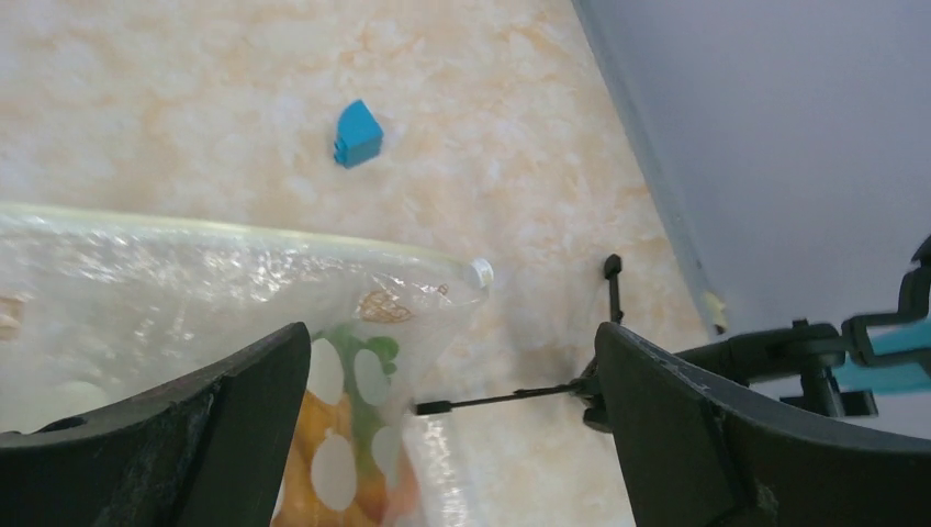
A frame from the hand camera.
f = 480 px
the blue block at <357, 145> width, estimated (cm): 3
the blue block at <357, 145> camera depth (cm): 33
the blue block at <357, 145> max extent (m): 0.04
